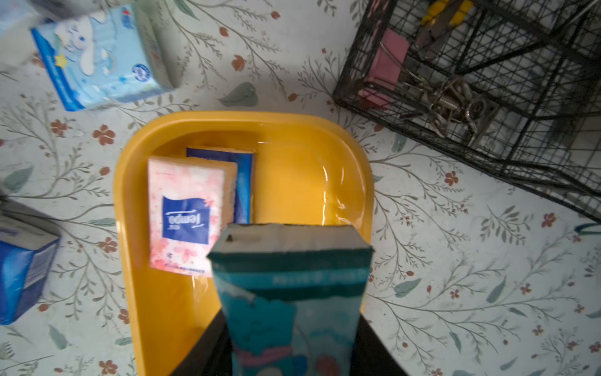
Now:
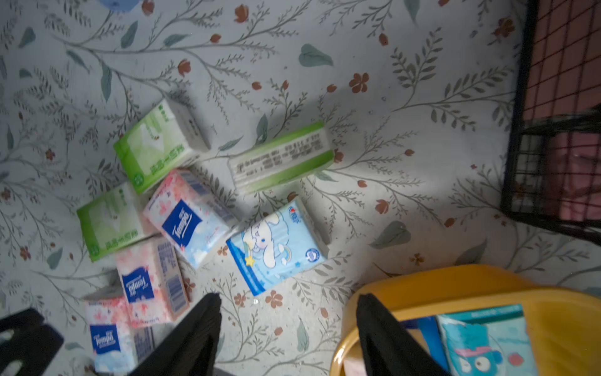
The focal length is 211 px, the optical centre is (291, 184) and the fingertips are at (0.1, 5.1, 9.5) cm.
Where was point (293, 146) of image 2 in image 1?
out of view
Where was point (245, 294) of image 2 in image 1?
[66, 121]
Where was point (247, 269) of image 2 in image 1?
[57, 71]
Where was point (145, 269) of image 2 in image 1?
out of view
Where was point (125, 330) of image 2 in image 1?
out of view
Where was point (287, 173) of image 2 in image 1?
out of view
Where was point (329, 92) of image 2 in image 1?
out of view
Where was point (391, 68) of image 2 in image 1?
out of view
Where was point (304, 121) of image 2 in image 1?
out of view
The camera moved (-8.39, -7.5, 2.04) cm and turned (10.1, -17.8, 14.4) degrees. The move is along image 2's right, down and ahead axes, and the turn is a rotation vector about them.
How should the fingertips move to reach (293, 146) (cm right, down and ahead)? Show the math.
In image 1: out of view, so can't triangulate
Estimated depth ≈ 14.5 cm
Right of the camera ≈ 0.2 cm
Down from the camera ≈ -2.4 cm
Offset = (right, down, depth) - fingertips = (0.2, -2.4, 14.5) - (0.1, 5.1, 9.5) = (0.1, -7.5, 5.0) cm
Is that point where the fingertips would close? no
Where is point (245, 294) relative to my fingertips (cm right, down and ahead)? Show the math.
In image 1: (66, 121)
Lens distortion: small, but non-square pixels can throw off triangulation
Estimated depth ≈ 21.5 cm
Right of the camera ≈ -4.7 cm
Down from the camera ≈ 10.4 cm
Offset = (right, down, depth) - fingertips = (-4.7, 10.4, 21.5) - (0.1, 5.1, 9.5) = (-4.8, 5.3, 12.0) cm
Is that point where the fingertips would close? no
